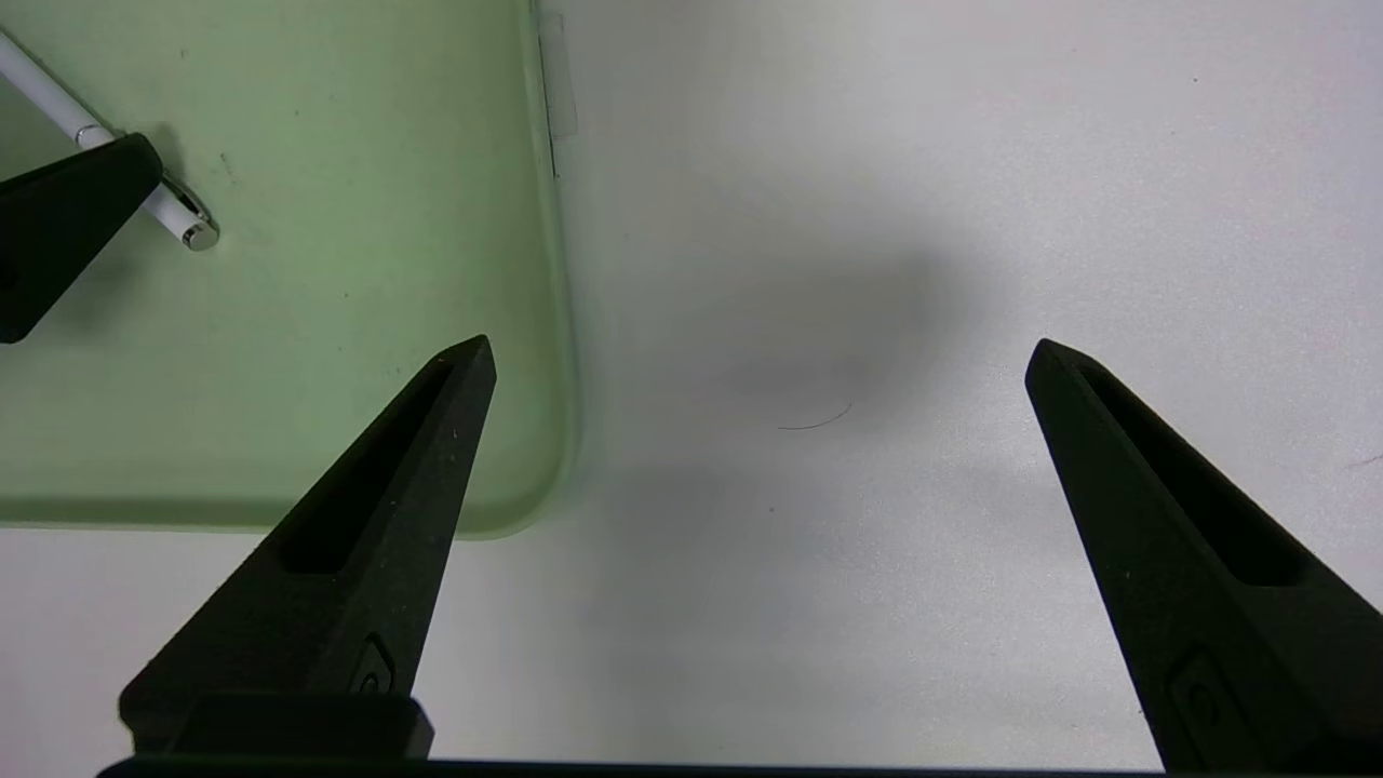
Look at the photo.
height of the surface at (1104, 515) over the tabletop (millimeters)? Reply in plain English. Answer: Its height is 82mm.
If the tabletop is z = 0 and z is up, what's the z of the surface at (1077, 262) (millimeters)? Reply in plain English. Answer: It's 0mm up.
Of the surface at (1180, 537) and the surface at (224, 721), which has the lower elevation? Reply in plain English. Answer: It's the surface at (1180, 537).
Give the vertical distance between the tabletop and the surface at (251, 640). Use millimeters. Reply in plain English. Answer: Its height is 135mm.
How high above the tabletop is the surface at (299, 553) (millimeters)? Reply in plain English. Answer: Its height is 123mm.
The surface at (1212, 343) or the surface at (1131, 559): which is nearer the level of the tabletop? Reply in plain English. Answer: The surface at (1212, 343) is lower.
